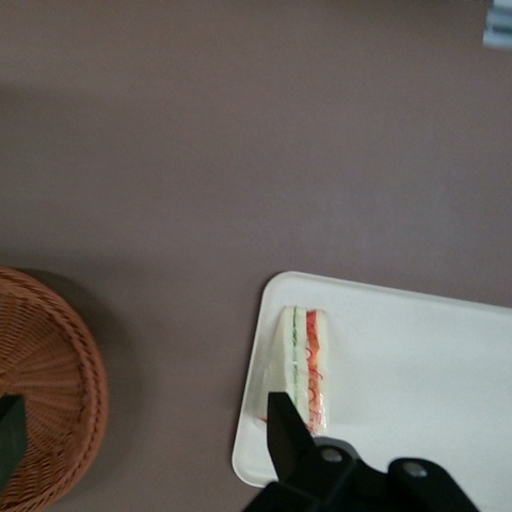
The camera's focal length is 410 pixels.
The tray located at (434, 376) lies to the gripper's right.
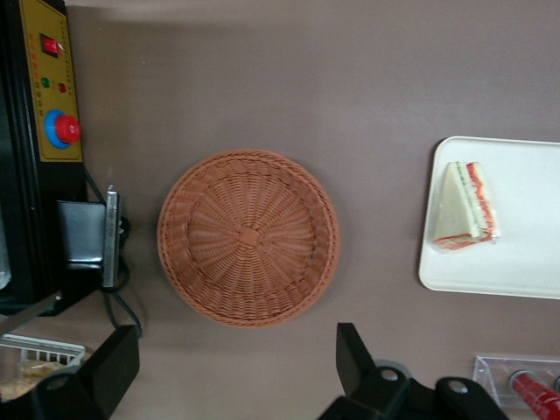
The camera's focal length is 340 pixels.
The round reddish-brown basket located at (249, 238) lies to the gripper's left.
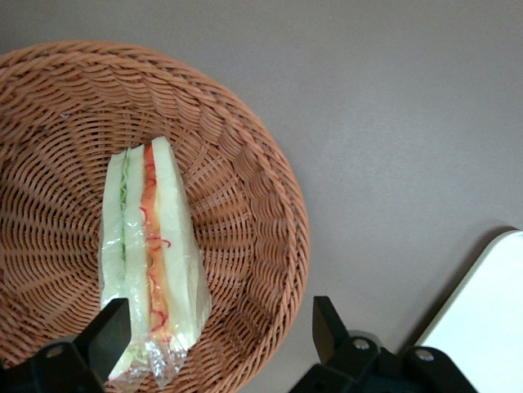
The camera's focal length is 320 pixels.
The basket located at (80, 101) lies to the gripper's left.
